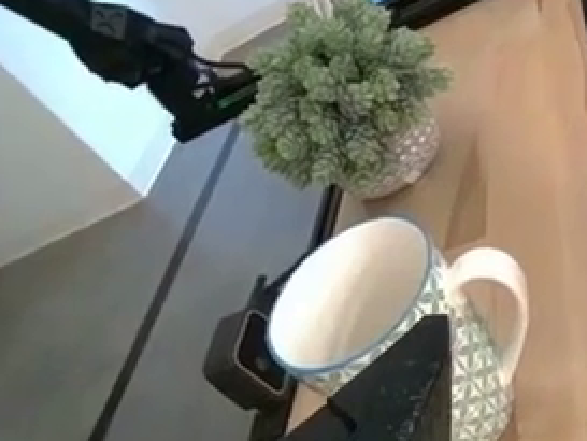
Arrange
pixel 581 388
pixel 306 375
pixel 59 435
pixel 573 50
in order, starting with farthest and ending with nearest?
pixel 59 435 → pixel 573 50 → pixel 581 388 → pixel 306 375

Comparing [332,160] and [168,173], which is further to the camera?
[168,173]

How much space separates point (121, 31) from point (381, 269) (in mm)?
604

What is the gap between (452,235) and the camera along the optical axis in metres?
0.46

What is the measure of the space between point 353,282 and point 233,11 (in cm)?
329.7

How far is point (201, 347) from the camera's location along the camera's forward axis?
7.312 ft

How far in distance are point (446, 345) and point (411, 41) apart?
409 millimetres

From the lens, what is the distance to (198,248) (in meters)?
2.71

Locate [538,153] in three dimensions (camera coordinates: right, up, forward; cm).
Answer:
(16.9, 4.7, 46.4)

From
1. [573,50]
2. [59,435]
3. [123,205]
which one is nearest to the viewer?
[573,50]

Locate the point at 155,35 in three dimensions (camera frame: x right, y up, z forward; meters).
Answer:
(-0.152, 0.214, 0.865)

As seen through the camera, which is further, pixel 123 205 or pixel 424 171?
pixel 123 205

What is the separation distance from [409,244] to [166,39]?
625mm

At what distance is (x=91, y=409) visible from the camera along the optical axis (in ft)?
7.78

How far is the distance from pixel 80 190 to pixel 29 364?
0.82m

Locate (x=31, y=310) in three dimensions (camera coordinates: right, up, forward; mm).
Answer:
(-1058, -378, 3241)

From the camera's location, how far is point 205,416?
6.519ft

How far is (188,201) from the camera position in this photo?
3.08 m

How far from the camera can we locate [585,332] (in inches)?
13.41

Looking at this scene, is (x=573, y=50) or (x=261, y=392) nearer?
(x=261, y=392)

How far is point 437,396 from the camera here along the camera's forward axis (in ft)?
0.26

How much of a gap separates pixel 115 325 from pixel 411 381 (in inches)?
106.02

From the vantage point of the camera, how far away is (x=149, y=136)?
11.269 feet
